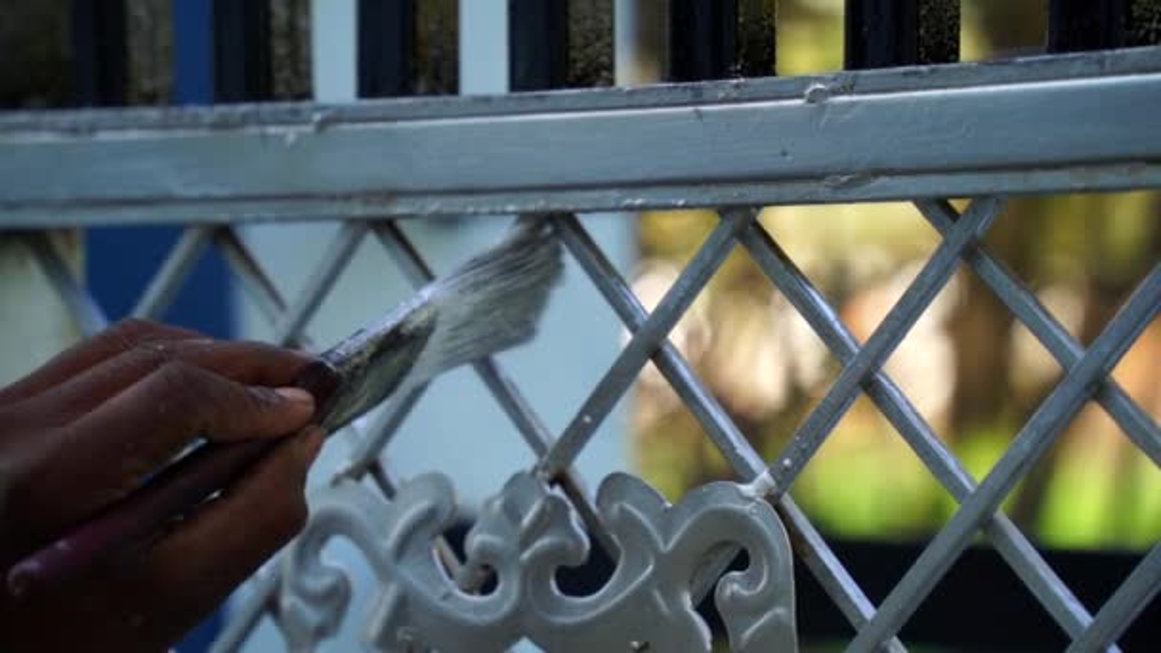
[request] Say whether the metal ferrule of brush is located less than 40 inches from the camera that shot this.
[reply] Yes.
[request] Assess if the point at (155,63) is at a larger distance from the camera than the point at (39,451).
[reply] Yes.
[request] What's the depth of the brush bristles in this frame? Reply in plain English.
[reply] About 28.8 inches from the camera.
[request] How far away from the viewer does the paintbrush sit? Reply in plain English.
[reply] Estimated at 26.3 inches.
